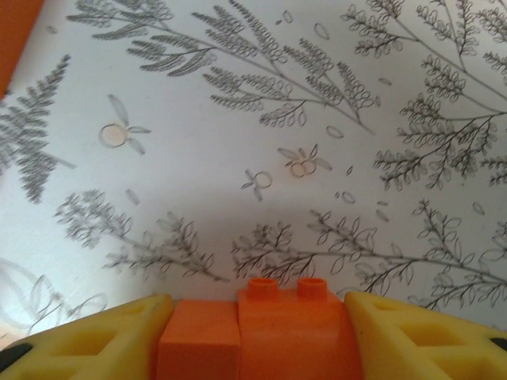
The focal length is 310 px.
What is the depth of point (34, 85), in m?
0.101
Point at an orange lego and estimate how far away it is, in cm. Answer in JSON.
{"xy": [18, 15], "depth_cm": 9.4}
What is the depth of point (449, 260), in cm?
11.2
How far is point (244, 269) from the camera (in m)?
0.105
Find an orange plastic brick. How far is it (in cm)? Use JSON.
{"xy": [296, 332], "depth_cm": 8.2}
